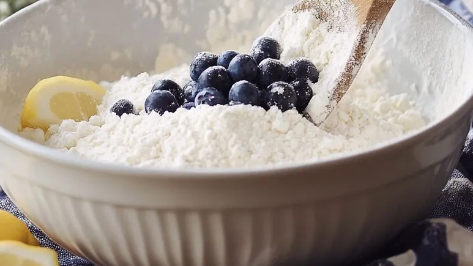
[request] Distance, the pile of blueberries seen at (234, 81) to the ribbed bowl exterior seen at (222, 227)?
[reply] approximately 13.2 cm
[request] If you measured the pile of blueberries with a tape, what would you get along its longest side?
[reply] approximately 11.4 cm
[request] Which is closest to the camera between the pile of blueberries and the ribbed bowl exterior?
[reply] the ribbed bowl exterior
